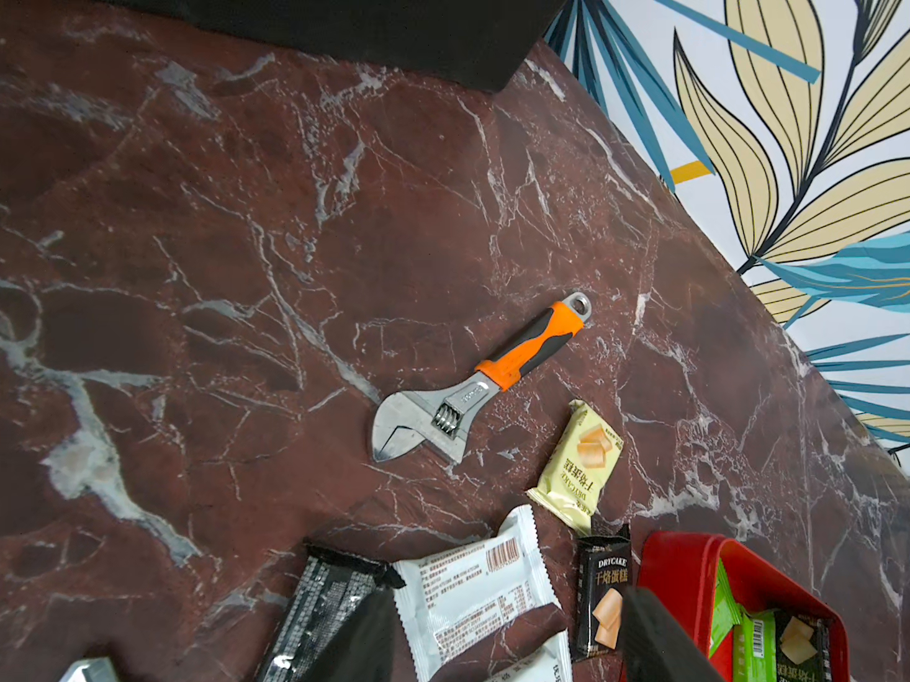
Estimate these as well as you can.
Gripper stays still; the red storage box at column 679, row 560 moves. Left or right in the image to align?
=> Left.
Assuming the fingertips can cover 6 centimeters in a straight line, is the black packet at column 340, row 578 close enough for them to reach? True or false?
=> False.
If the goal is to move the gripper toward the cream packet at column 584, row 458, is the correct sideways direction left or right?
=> Right.
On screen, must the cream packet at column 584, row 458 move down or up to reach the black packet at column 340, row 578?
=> Down.
